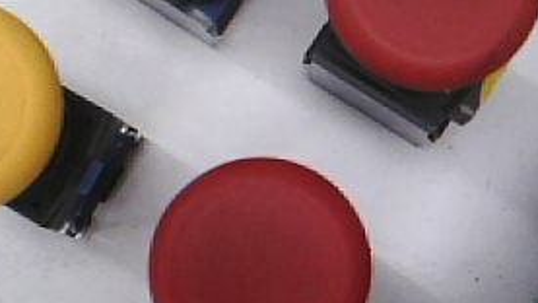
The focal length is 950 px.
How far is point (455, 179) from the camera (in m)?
0.238
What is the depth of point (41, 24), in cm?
24.2
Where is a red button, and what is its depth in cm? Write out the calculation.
Pixel: (261, 251)
Endpoints: (150, 269), (369, 269)
Apparent size = 369 - 150 = 219 px
Physical size ≈ 3.7 cm
Distance from the camera = focal length · physical size / apparent size = 950 · 3.7 / 219 = 16.1 cm
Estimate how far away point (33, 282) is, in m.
0.237
